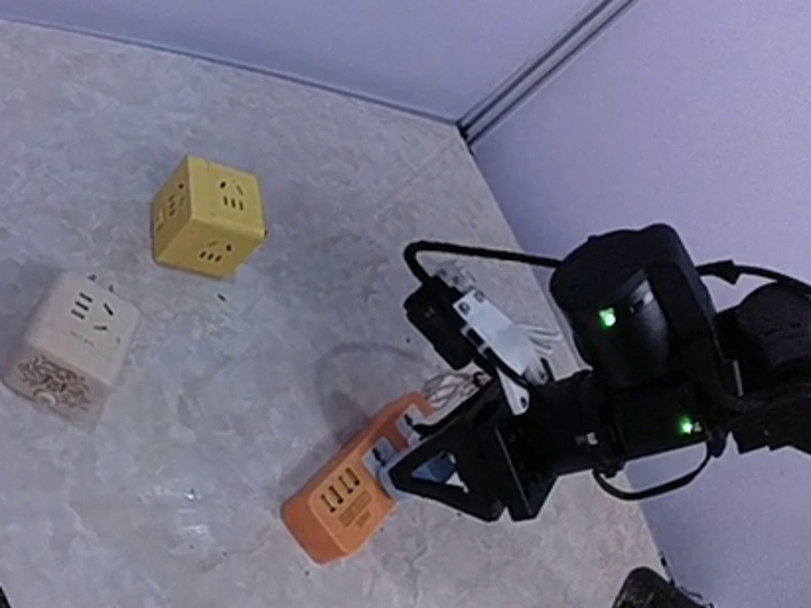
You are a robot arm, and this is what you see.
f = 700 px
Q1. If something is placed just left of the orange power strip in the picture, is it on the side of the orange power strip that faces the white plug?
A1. yes

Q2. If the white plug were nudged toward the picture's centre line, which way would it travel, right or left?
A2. right

